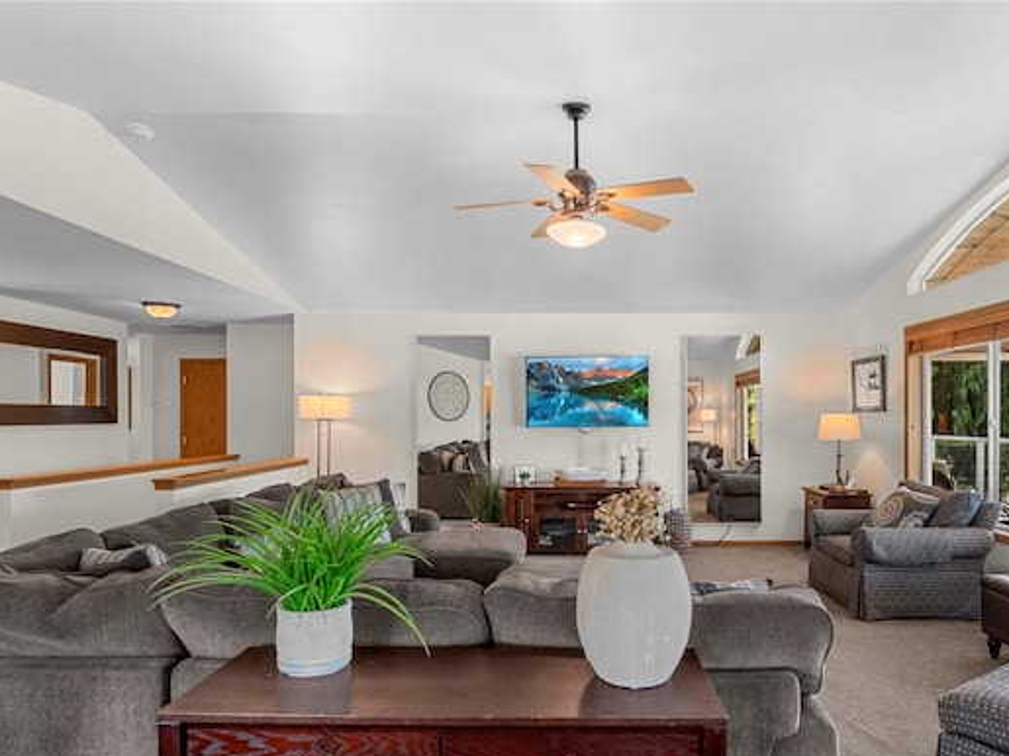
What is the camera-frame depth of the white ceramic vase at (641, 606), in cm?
143.2
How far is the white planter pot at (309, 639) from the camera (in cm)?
149.5
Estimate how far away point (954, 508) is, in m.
4.25
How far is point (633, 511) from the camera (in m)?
1.50
